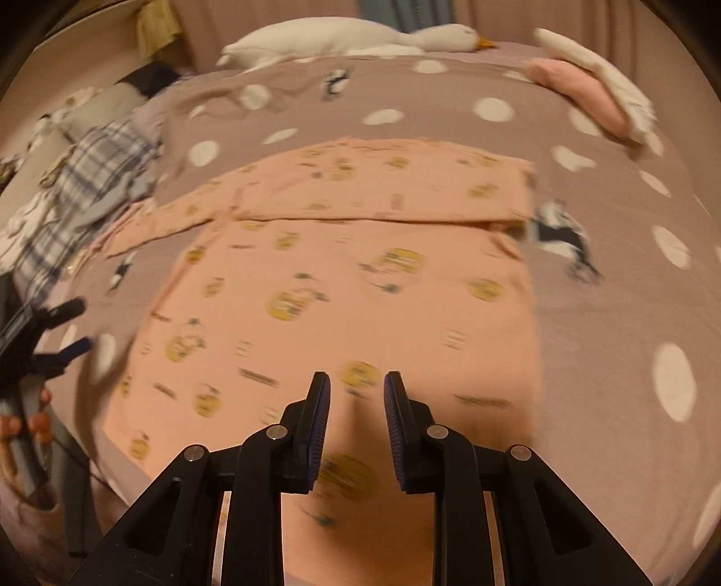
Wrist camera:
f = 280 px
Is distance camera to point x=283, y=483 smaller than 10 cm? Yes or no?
yes
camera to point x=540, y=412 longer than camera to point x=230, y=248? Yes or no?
no
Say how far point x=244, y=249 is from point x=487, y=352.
24.5 cm
